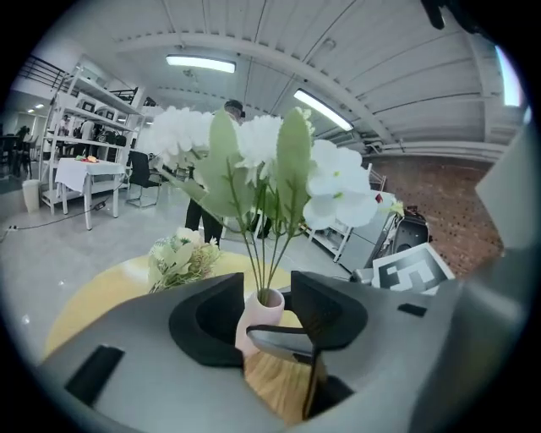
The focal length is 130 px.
Check which of the spot at <265, 315> and the spot at <383, 162> is farther from the camera.
spot at <383, 162>
In the actual world, the spot at <383, 162> is how far from the spot at <383, 174>? (in meters) Number only.
0.30
Estimate the camera's range to the spot at <279, 109>. (in meters) Number only.
2.64
